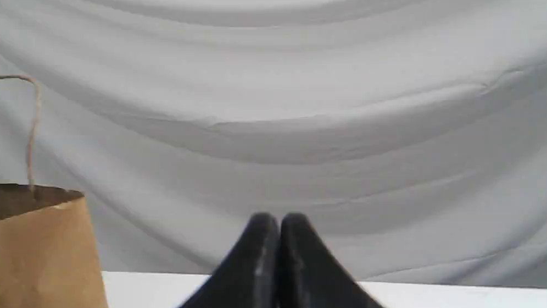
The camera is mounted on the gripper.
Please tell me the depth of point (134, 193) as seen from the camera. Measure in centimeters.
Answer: 126.8
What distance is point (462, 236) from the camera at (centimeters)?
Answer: 115.8
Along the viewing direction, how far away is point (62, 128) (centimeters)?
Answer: 126.8
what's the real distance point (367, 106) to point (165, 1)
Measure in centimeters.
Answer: 52.6
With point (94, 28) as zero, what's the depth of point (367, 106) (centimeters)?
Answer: -17.8
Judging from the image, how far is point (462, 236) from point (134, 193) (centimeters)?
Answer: 79.7
